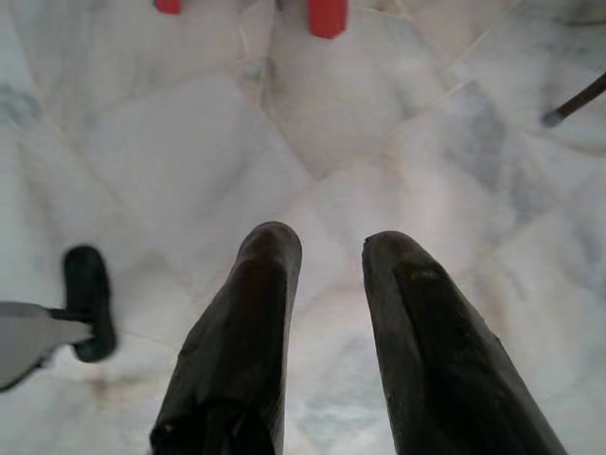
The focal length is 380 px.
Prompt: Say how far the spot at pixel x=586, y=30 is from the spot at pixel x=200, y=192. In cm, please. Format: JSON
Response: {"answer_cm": 77.6}

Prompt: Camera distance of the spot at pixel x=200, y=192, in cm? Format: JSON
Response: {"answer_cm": 65.1}

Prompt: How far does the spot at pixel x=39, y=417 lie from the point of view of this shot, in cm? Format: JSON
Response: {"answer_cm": 64.5}

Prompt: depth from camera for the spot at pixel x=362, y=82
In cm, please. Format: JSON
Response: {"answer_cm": 66.5}

